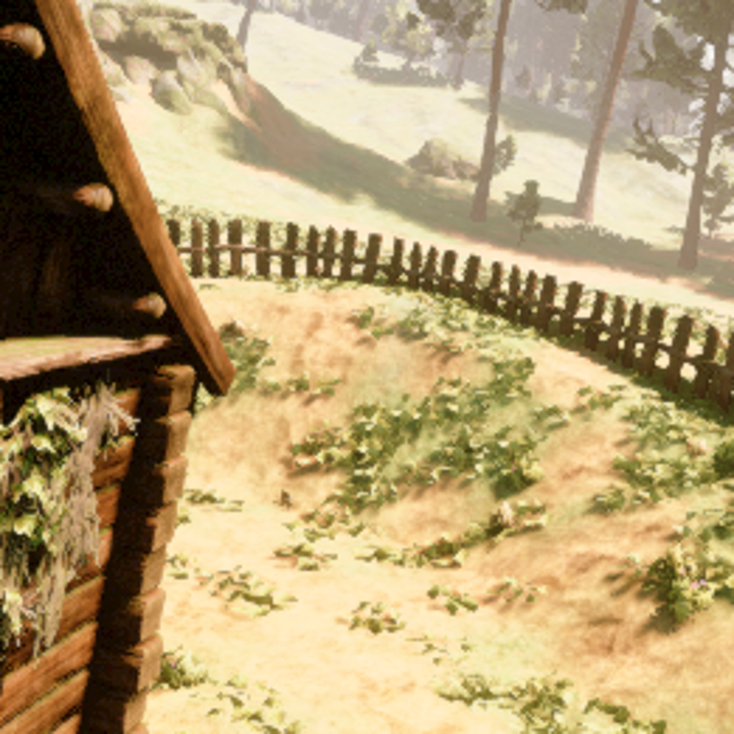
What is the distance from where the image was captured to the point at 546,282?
697 inches

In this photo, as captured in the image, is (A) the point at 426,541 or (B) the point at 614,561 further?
(A) the point at 426,541

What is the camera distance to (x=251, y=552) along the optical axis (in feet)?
43.4

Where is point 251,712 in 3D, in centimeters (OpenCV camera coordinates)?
(-98, 315, 948)

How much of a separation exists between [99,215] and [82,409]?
1486 mm

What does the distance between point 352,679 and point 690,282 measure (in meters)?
41.9

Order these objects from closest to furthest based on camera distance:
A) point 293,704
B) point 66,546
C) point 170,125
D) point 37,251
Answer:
point 37,251, point 66,546, point 293,704, point 170,125

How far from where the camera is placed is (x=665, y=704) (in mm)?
9797

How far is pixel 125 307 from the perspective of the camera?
713cm

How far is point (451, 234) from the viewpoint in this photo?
46.9 m

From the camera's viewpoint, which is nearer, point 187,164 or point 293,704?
point 293,704

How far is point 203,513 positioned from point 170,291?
7691 mm

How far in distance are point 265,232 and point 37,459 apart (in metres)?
14.8

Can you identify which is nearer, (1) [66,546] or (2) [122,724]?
(1) [66,546]

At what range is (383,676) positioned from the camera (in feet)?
34.1

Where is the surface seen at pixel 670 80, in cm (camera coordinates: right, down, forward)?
(1742, -1651, 4797)

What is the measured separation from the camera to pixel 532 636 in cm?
1125

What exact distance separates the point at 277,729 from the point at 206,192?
113ft

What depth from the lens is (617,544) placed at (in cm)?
1218

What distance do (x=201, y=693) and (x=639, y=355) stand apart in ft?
35.7

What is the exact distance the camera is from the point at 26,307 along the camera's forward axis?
6.74 meters

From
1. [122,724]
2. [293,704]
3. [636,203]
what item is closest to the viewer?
[122,724]

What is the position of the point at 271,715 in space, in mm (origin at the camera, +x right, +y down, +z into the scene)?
(-795, 3181, 9461)
